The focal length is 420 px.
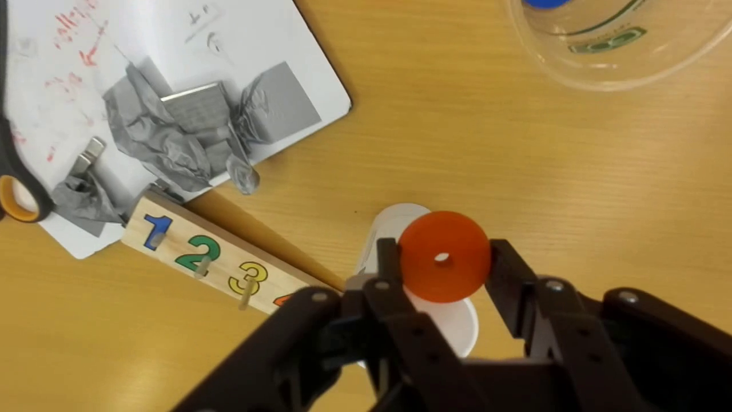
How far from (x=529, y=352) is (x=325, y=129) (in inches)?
8.82

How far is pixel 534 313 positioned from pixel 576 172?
22.3 centimetres

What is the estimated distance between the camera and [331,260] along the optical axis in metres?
0.37

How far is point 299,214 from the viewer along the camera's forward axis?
0.35 meters

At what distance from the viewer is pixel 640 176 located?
12.08 inches

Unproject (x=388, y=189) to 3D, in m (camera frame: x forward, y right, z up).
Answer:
(0.330, 0.017, 0.015)

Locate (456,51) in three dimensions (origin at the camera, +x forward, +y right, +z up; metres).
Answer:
(0.275, 0.058, 0.104)

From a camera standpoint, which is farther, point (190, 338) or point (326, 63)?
point (190, 338)

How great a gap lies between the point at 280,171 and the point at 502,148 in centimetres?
17.0

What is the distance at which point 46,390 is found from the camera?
48.5 centimetres

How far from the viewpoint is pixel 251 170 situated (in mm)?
298

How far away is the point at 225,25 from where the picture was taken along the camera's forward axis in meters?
0.27

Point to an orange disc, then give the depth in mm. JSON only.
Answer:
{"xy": [445, 282], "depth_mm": 159}

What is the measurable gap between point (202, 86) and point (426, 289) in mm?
218

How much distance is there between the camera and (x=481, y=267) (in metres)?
0.16

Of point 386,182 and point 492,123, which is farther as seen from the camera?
point 386,182

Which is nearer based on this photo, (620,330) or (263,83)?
(620,330)

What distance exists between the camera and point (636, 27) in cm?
25.9
